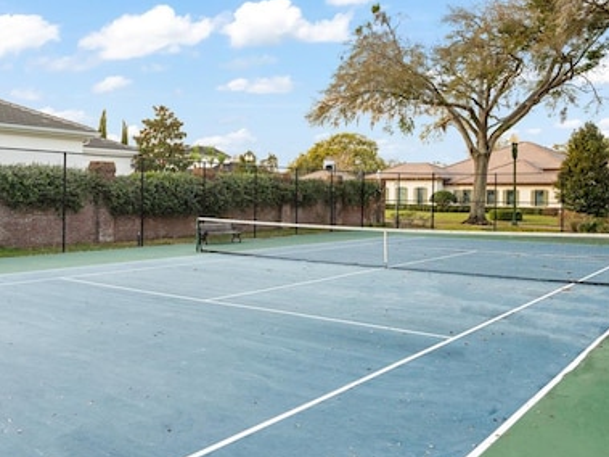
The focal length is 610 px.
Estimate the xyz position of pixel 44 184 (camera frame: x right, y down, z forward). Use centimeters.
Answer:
(-712, -120, 1589)

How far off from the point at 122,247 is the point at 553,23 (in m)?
14.6

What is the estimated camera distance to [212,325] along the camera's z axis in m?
7.12

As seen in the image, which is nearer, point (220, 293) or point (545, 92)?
point (220, 293)

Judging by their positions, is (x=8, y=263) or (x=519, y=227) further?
(x=519, y=227)

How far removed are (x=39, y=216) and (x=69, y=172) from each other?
1.49m

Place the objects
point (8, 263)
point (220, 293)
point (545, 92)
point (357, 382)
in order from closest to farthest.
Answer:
point (357, 382)
point (220, 293)
point (8, 263)
point (545, 92)

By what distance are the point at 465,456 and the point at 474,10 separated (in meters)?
28.5

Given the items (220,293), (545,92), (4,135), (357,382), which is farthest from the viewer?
(545,92)

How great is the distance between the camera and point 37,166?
1598 centimetres

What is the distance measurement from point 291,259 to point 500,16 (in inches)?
703

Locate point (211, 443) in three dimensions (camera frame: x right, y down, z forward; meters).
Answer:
(-0.59, 1.33, 3.78)

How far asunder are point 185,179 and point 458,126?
56.0 ft

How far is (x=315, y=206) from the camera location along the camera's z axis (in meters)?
26.5

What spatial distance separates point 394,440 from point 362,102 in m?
28.2

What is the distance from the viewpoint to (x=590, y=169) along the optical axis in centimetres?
3158

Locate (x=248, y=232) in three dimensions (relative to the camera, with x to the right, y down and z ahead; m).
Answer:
(-2.13, 0.14, 22.45)

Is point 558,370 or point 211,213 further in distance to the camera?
point 211,213

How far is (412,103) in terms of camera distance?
102 feet

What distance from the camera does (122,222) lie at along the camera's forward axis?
18.4 meters

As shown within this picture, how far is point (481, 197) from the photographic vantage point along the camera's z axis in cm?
3030

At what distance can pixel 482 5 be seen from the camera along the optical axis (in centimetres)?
2842

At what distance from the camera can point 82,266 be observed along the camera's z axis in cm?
1275
